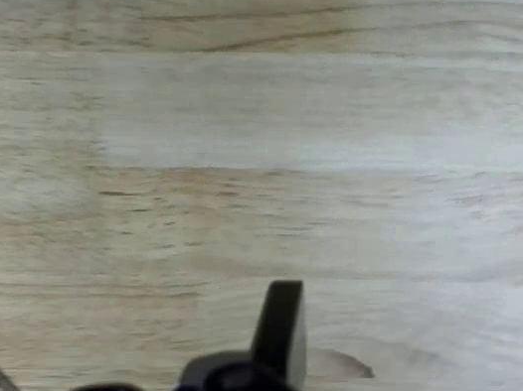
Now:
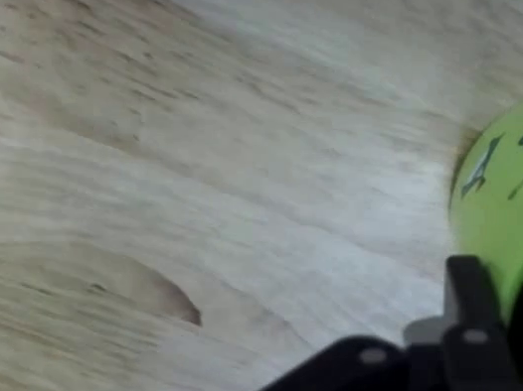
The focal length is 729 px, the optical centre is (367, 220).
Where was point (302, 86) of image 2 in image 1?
[386, 191]
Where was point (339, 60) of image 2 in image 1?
[403, 165]
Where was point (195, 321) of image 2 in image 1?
[369, 375]
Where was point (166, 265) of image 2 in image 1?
[338, 343]
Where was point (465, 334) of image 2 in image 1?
on the gripper
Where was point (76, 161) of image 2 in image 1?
[256, 295]
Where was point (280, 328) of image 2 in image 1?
[431, 360]
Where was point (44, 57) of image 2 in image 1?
[216, 235]
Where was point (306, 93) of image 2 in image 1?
[390, 194]
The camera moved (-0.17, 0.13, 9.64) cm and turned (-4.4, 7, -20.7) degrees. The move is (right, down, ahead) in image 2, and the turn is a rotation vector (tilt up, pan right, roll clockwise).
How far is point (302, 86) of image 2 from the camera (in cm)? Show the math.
Same point in image 1: (386, 191)
Lens distortion: small
Without the rotation = (386, 191) rotated by (4.4, -7, 20.7) degrees = (318, 128)
Shift in y = 128 − 86 = 42 px
Pixels from centre = 128 − 220 = -92 px
Depth = (focal length × move down − pixels from centre × move ahead) / shift = (729 × 0.13 − (-92) × 9.64) / 42 = (94.77 − (-886.88)) / 42 = 981.65 / 42 = 23.4 cm
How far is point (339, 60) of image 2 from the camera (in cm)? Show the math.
Same point in image 1: (403, 165)
Lens distortion: small
Without the rotation = (403, 165) rotated by (4.4, -7, 20.7) degrees = (343, 110)
Shift in y = 110 − 60 = 50 px
Pixels from centre = 110 − 220 = -110 px
Depth = (focal length × move down − pixels from centre × move ahead) / shift = (729 × 0.13 − (-110) × 9.64) / 50 = (94.77 − (-1060.4)) / 50 = 1155.17 / 50 = 23.1 cm
